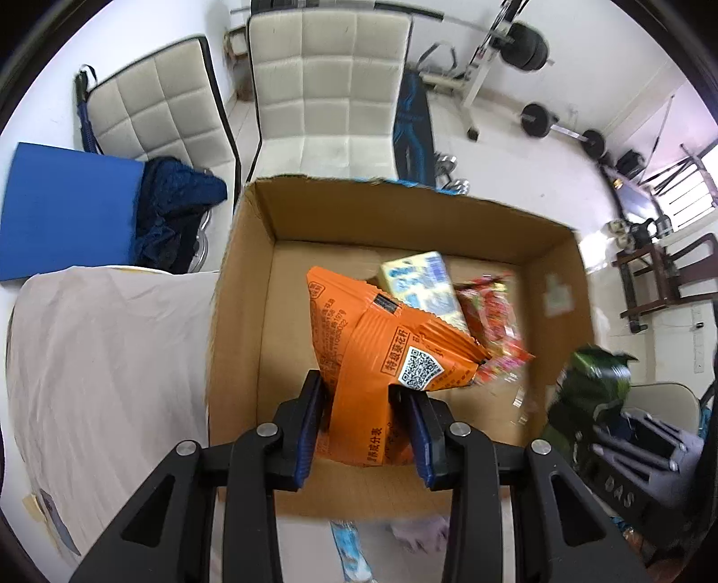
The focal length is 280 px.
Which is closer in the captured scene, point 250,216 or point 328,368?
point 328,368

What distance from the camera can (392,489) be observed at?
194 millimetres

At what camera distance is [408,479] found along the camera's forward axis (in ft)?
0.692

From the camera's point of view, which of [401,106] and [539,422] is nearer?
[539,422]

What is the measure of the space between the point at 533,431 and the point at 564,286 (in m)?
0.179

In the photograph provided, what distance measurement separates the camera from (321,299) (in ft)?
0.341

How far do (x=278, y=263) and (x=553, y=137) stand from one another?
248.9 cm

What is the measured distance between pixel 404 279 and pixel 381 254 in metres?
0.062

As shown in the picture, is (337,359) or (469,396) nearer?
(337,359)

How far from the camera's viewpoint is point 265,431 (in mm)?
73

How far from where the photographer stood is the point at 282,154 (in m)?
0.690

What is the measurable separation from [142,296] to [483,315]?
1.328 feet

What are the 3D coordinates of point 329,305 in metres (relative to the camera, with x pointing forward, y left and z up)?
(0.102, 0.012, 0.000)

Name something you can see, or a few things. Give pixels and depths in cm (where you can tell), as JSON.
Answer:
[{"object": "open cardboard box", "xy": [242, 323], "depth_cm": 22.1}, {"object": "cloth-covered table", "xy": [99, 359]}, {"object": "box stand white padded chairs", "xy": [328, 85], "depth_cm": 55.9}, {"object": "orange packet", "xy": [382, 354], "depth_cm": 9.1}]

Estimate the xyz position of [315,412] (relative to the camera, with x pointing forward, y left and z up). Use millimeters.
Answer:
(91, 16, -38)

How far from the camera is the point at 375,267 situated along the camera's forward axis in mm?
303

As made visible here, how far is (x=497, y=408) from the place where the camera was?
28.3 centimetres

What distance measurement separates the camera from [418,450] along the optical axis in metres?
0.078
